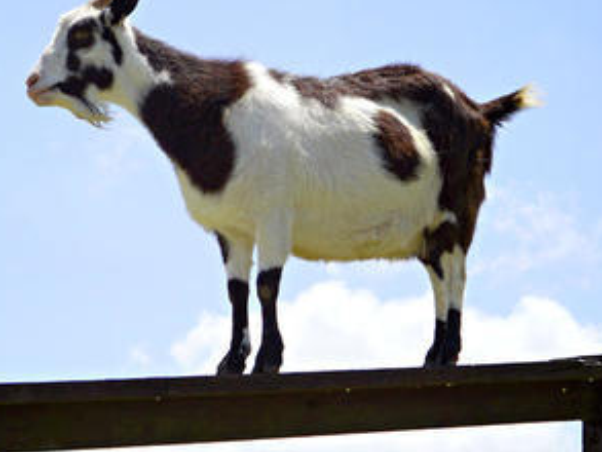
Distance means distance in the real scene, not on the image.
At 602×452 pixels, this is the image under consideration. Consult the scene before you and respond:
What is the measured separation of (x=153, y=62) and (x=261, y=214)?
1094mm

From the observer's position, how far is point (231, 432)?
531 centimetres

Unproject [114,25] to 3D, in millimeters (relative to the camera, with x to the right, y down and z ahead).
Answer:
(-1035, -1108, 7348)

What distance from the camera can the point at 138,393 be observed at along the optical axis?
5.08m

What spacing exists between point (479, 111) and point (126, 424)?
12.7ft

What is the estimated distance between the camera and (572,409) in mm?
5667

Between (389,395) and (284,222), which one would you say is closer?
(389,395)

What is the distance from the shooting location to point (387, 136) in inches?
295

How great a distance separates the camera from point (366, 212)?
7385mm

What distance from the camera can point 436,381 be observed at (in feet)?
18.3

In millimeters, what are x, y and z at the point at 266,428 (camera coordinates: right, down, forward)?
(-142, 818, 5374)

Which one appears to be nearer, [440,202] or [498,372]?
[498,372]

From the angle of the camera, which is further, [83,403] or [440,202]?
[440,202]

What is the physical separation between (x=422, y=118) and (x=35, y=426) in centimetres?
364

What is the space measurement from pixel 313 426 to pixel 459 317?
2.51 m

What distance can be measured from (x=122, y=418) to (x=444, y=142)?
338 centimetres

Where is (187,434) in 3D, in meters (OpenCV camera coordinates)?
(-0.45, 0.82, 5.23)

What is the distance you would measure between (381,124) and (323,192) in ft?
1.95

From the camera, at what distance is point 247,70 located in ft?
24.6

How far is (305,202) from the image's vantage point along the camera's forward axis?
23.7ft

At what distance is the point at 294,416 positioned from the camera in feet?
17.9
